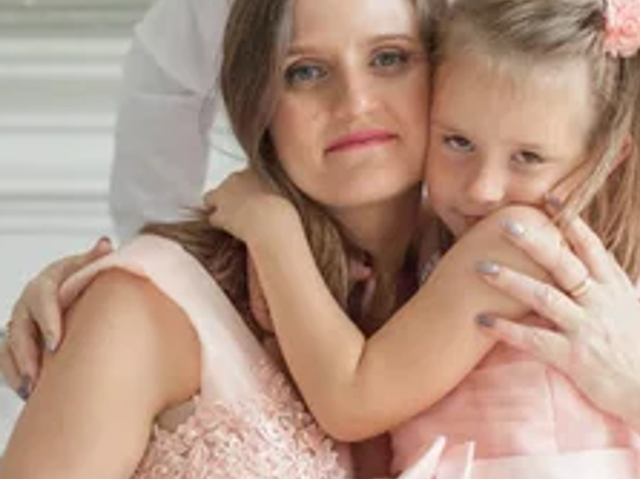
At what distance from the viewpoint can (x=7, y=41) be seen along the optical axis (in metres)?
4.02

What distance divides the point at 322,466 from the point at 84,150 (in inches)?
96.8

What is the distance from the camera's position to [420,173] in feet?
5.58

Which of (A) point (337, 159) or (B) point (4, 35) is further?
(B) point (4, 35)

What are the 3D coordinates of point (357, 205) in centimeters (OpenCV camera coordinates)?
(3, -3, 170)

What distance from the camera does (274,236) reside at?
1.68 m

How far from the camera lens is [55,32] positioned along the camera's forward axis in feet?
13.5

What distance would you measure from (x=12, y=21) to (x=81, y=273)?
2496 millimetres

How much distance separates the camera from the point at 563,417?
1622 mm

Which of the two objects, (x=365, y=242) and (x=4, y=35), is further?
(x=4, y=35)

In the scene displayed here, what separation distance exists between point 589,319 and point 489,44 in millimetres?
228

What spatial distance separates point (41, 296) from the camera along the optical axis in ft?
5.74

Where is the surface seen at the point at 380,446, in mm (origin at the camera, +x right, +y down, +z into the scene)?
(50, 169, 1744)

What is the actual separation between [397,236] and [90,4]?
2.45 meters

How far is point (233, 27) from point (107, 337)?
276 mm

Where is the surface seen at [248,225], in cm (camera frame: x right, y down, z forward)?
(-6, -1, 171)

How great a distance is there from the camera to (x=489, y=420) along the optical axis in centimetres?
164

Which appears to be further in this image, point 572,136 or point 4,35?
point 4,35

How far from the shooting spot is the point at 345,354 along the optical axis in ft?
5.34

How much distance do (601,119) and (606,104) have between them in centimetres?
1

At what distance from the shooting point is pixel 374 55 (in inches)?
66.7
